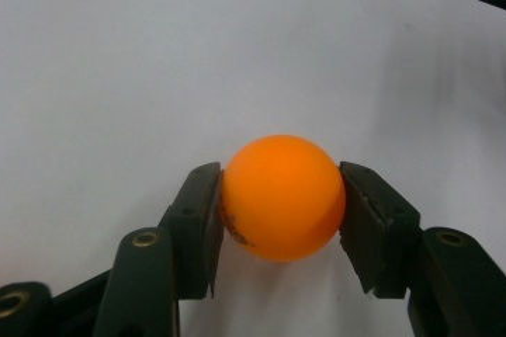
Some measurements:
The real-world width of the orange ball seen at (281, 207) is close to 3.3 cm.
